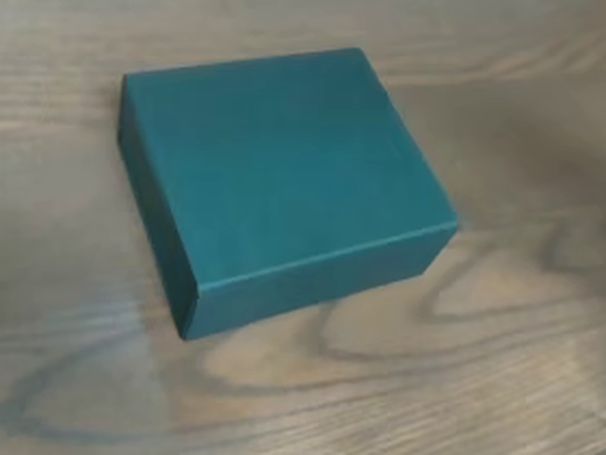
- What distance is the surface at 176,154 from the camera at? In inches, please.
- 18.9 inches, roughly.
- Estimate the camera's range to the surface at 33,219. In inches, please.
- 20.5 inches.
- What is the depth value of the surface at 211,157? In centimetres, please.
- That's 48.7 centimetres.
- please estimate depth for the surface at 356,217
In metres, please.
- It's about 0.491 metres away.
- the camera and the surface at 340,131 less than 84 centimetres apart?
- yes
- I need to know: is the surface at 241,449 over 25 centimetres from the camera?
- yes
